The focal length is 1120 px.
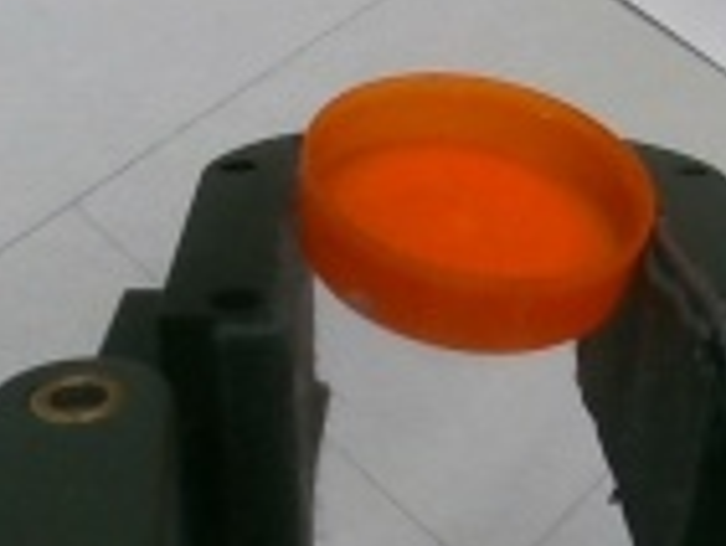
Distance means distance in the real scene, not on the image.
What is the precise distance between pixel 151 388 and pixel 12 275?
4.07 inches

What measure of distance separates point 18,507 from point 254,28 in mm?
153

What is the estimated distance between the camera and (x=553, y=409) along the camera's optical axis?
0.161 m

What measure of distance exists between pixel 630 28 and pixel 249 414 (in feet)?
0.503

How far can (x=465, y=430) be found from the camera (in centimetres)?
15.9

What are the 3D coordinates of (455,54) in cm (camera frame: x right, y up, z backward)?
(1.7, 3.9, -20.5)

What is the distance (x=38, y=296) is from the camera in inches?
6.69

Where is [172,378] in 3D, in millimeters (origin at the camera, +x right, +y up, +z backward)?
(-14, -8, -80)

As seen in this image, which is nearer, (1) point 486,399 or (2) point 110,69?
(1) point 486,399

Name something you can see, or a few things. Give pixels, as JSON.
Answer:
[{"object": "orange cap", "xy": [476, 208]}]

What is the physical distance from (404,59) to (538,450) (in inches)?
3.16

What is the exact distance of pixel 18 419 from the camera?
7.3cm

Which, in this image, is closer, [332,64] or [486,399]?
[486,399]

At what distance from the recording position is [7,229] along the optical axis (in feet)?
0.581

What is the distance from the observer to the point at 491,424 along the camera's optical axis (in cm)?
15.9

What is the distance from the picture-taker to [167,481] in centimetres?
6.8

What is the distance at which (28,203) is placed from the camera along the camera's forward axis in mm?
181

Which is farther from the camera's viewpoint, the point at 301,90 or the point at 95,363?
the point at 301,90
